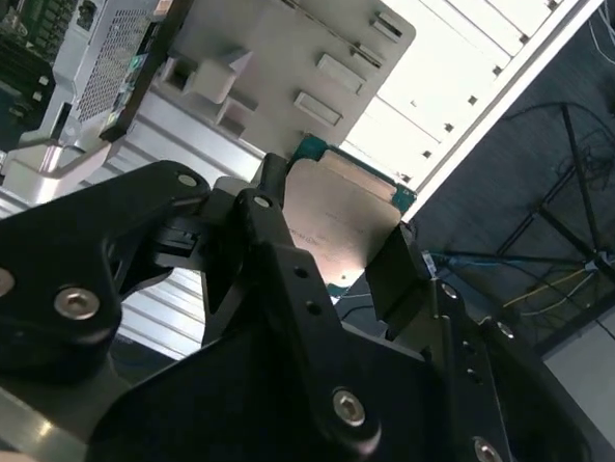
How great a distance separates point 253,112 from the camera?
0.476 m

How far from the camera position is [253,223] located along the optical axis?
9.8 centimetres

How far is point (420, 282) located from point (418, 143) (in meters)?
0.411

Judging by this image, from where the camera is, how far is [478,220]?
1.464 m

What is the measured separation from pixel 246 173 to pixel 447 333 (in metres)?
0.451

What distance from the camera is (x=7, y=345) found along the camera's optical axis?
54 mm

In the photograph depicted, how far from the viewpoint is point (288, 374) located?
67 millimetres

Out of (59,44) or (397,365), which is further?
(59,44)

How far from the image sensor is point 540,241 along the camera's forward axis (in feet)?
4.837

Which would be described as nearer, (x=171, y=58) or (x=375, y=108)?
(x=171, y=58)

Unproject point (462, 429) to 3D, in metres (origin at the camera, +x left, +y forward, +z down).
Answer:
(-0.026, 0.069, 0.034)

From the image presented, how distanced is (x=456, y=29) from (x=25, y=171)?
447 mm

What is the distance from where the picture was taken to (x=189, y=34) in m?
0.439

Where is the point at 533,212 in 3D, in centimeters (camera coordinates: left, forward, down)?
(-79.4, 143.1, -6.6)

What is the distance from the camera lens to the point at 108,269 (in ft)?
0.229

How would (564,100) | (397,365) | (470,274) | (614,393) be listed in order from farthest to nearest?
1. (470,274)
2. (564,100)
3. (614,393)
4. (397,365)

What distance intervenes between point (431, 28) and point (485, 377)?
0.447 meters

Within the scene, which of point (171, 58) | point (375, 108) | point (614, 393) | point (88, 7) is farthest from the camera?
point (614, 393)

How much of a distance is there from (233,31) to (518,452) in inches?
17.82

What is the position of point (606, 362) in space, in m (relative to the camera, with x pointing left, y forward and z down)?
(-0.888, 1.211, 0.392)

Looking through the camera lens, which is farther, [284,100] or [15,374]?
[284,100]

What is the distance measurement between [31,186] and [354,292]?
4.602 feet

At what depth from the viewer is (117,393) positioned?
6.0 cm
